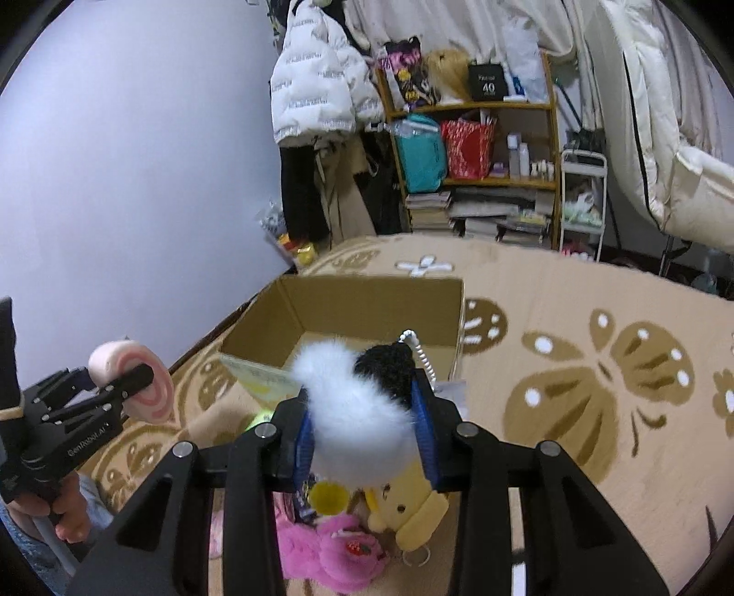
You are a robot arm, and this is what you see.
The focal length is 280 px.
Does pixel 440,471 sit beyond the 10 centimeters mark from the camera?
No
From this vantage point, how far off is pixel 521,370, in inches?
11.9
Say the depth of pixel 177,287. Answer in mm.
1026
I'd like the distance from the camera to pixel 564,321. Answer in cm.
34.2
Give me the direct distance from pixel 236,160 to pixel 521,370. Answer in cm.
135.6
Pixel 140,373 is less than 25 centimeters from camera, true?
Yes
